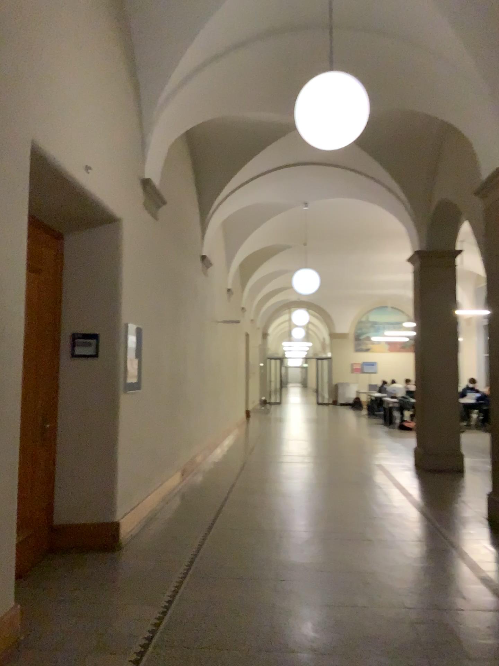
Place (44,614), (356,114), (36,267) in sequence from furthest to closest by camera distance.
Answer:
(36,267)
(356,114)
(44,614)

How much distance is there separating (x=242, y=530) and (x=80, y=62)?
3841mm

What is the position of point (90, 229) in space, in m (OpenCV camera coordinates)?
(-1.31, -0.80, 4.64)

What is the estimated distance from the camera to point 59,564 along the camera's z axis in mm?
4016

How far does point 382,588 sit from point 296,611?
26.3 inches

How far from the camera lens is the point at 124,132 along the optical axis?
4.93 meters

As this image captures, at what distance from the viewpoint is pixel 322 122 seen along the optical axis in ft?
12.0

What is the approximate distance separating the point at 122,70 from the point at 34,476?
11.5 ft

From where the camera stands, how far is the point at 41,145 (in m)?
3.20

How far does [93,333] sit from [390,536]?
9.69 feet

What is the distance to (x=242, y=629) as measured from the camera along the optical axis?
3.03m

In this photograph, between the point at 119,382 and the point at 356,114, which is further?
the point at 119,382

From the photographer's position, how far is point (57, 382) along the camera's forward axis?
178 inches

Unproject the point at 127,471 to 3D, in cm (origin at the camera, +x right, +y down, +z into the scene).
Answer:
(-104, 125, 480)

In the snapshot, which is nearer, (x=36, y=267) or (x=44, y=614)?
(x=44, y=614)

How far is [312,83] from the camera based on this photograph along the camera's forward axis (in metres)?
3.59

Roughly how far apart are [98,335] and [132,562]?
5.79ft

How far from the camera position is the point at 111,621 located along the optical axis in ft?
10.2

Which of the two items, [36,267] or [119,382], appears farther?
[119,382]

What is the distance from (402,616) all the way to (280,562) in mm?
1067

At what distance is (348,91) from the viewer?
11.9ft

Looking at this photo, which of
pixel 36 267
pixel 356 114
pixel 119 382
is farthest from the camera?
pixel 119 382

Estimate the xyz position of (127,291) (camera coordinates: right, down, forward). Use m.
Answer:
(-1.06, -0.30, 4.87)
